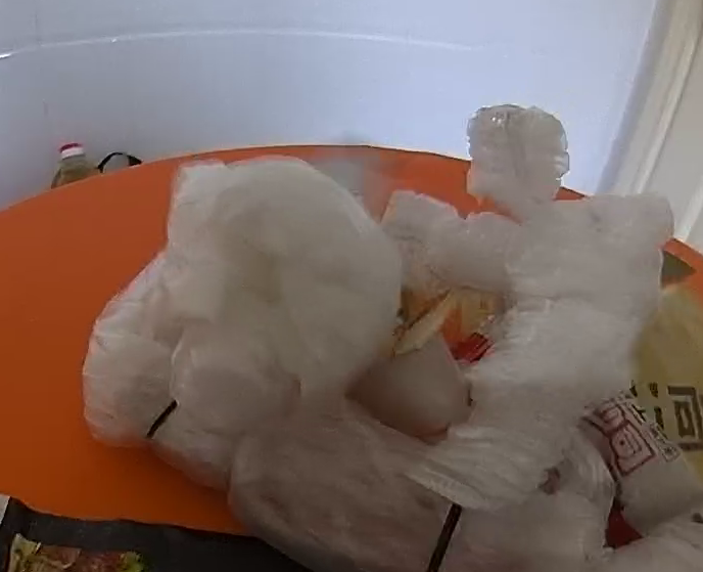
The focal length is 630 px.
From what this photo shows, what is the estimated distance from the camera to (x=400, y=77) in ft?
3.19

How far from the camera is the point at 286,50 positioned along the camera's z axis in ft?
2.90

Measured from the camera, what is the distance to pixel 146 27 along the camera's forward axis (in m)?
0.79

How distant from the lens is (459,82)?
1008mm

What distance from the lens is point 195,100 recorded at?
884mm

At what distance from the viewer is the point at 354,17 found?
2.902 feet

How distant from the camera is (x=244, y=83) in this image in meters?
0.90

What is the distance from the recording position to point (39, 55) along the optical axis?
2.464ft

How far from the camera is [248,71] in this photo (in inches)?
34.83
